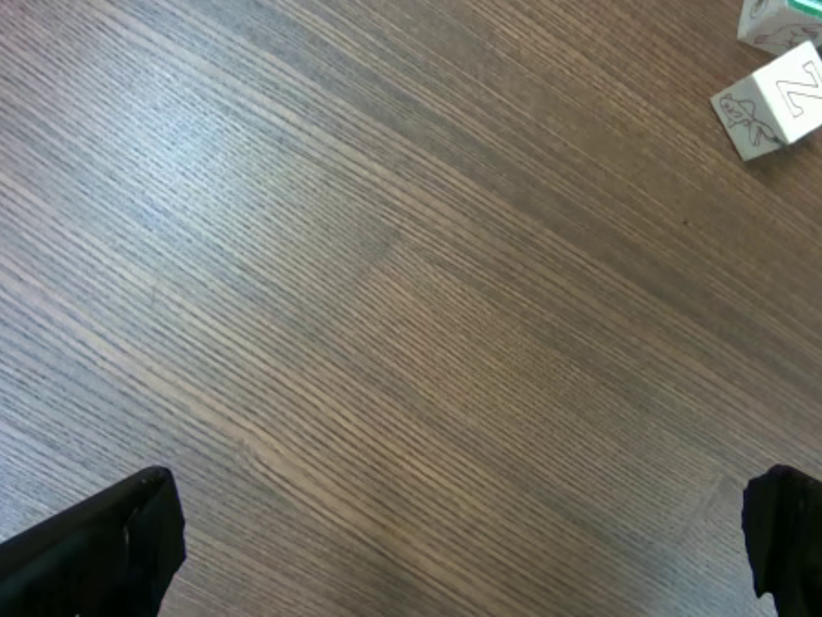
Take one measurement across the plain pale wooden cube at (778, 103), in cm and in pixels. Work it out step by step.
Actual span ~ 3.0 cm
Opposite edges: (759, 70), (798, 138)
Span in pixels = sqrt((798 - 759)**2 + (138 - 70)**2) = 78 px
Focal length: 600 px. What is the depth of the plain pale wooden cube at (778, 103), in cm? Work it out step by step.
Depth = focal length * actual span / span in pixels = 600 * 3.0 / 78 = 23.1 cm
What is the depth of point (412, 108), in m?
0.230
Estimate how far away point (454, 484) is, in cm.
22.5
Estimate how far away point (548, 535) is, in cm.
23.1
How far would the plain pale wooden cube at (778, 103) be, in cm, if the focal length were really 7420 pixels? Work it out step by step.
Depth = focal length * actual span / span in pixels = 7420 * 3.0 / 78 = 285.4 cm
